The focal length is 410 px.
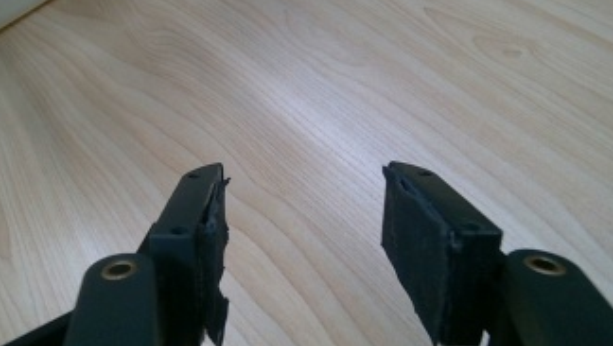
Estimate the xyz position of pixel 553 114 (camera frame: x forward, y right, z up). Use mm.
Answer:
(229, 130, 31)

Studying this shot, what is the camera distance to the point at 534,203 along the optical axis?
0.677ft

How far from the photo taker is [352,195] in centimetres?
21.7

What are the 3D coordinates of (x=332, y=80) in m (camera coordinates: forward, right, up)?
(0.254, 0.015, 0.057)

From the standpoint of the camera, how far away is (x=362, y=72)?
0.255m

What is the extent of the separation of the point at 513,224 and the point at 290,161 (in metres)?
0.114

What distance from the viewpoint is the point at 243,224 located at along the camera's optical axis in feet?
0.703

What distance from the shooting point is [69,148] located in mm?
251

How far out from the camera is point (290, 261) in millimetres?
203

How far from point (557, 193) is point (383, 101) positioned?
0.323 feet

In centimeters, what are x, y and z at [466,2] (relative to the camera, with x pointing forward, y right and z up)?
(27.3, 10.3, 11.0)

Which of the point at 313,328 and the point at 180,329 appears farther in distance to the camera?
the point at 313,328

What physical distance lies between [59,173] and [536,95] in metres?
0.282

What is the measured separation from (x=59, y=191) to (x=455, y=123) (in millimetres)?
233

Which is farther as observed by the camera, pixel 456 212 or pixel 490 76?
pixel 490 76

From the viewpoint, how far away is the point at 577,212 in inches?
7.99

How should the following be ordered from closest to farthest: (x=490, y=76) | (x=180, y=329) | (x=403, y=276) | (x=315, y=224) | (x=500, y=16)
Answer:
(x=180, y=329) < (x=403, y=276) < (x=315, y=224) < (x=490, y=76) < (x=500, y=16)

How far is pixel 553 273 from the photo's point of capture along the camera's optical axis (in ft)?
0.227

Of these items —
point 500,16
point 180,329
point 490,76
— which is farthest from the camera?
point 500,16

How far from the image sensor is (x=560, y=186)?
0.209 meters

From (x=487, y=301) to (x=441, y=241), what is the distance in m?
0.013

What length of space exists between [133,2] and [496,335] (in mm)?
338

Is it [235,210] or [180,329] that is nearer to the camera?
[180,329]
